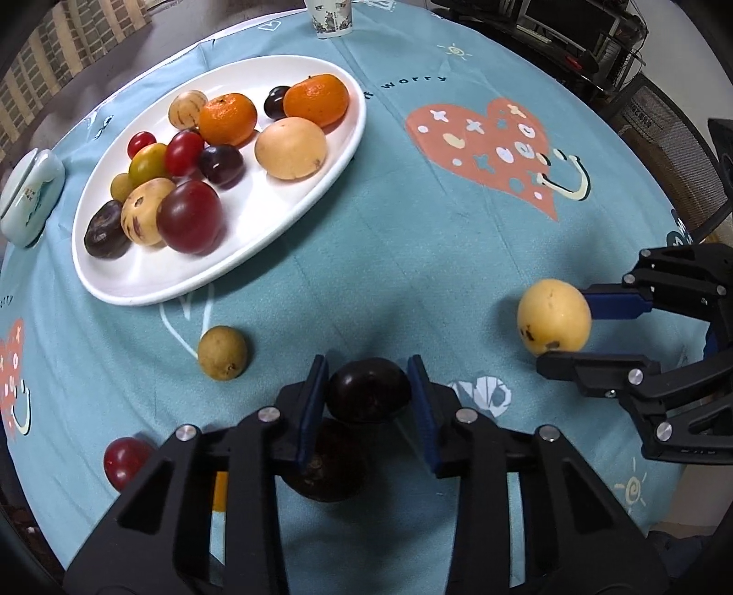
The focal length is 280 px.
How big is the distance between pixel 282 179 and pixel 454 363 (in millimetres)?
147

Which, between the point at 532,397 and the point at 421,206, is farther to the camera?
the point at 421,206

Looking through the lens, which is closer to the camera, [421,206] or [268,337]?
[268,337]

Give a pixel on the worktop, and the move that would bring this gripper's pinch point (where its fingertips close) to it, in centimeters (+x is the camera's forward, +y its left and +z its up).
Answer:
(412, 238), offset (2.6, -2.7, 6.4)

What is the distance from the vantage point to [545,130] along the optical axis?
0.20 metres

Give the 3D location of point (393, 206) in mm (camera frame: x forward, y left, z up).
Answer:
(164, -16, 51)

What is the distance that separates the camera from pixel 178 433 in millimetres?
61

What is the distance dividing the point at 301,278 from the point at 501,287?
113 millimetres

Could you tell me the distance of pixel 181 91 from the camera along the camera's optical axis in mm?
185

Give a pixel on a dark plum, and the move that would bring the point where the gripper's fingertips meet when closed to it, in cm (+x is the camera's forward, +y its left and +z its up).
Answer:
(369, 396), offset (-2.6, -0.1, -0.7)

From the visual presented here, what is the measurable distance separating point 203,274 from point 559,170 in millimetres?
272

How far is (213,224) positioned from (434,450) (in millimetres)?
143

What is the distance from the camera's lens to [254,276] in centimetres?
14.6

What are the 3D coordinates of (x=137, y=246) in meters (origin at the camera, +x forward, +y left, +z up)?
(0.148, 0.162, 0.031)

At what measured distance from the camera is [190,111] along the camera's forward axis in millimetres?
174

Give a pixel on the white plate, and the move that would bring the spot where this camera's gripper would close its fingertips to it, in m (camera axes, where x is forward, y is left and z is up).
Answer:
(267, 211), offset (0.024, 0.058, 0.081)

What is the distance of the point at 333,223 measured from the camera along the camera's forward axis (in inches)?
6.23

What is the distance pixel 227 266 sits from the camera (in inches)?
4.46

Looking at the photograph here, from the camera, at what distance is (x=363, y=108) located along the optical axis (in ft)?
0.49
